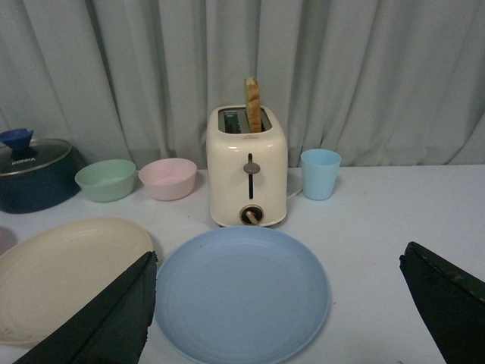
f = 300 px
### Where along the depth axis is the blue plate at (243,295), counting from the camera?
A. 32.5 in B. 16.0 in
B

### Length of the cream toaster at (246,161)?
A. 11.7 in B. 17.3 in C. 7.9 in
C

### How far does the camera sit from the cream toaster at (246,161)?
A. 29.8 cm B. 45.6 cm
B

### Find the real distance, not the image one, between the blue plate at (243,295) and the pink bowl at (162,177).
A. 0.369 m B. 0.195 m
A

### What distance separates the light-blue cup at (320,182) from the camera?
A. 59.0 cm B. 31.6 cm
A

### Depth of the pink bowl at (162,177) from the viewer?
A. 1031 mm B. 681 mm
B

